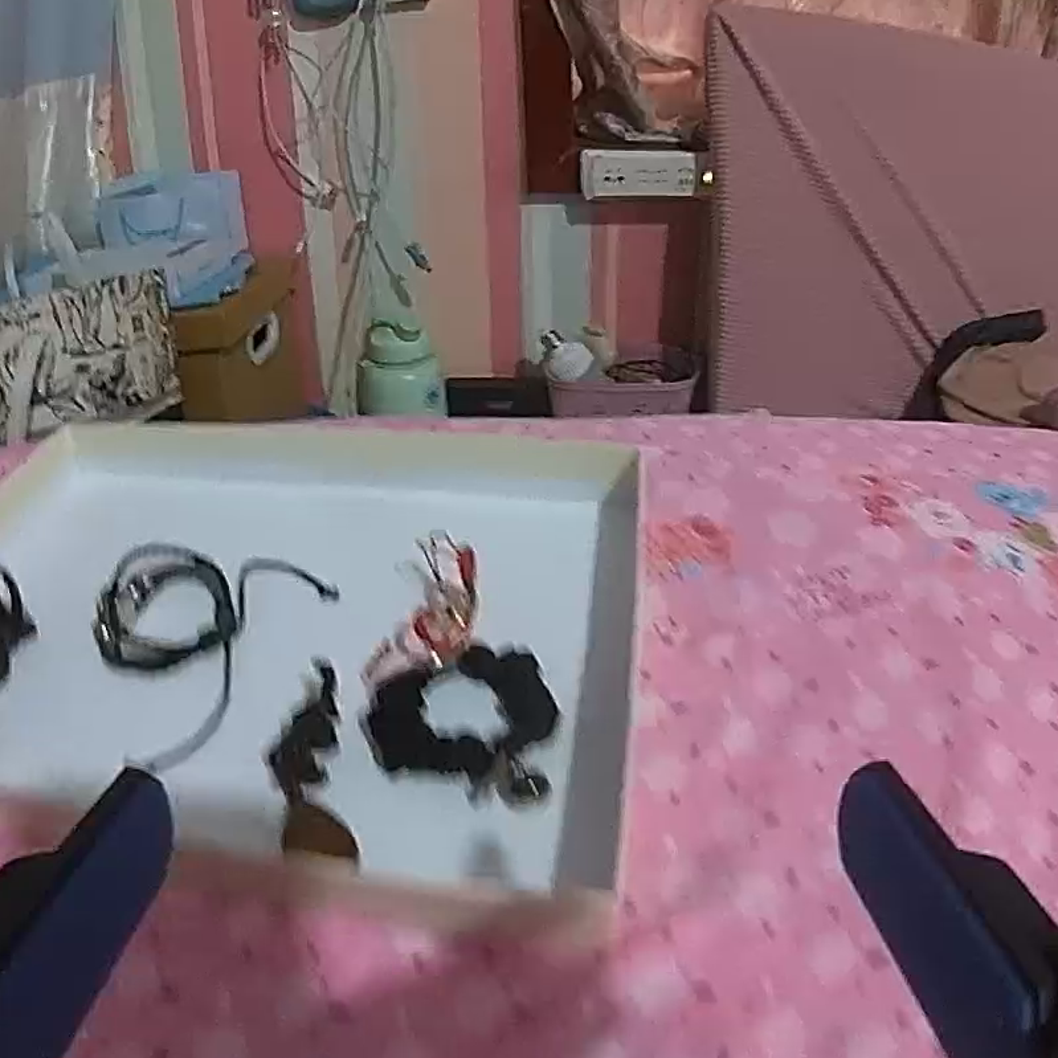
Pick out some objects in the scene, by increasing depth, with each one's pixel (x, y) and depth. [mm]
1. black hair clip: [294, 763]; 261 mm
2. black scrunchie: [400, 734]; 271 mm
3. coiled black cable: [146, 571]; 366 mm
4. brown cardboard box: [236, 362]; 886 mm
5. blue plastic bag: [188, 227]; 942 mm
6. white power strip: [604, 172]; 943 mm
7. pink plastic basket: [593, 396]; 1033 mm
8. green water bottle: [400, 374]; 1045 mm

